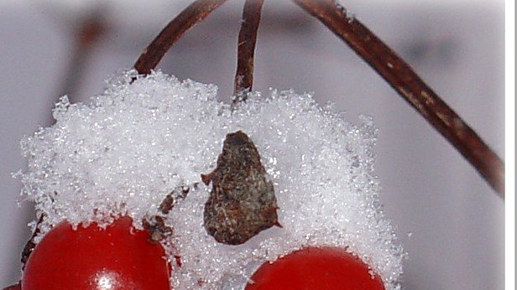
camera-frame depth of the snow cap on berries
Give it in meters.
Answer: Around 0.073m
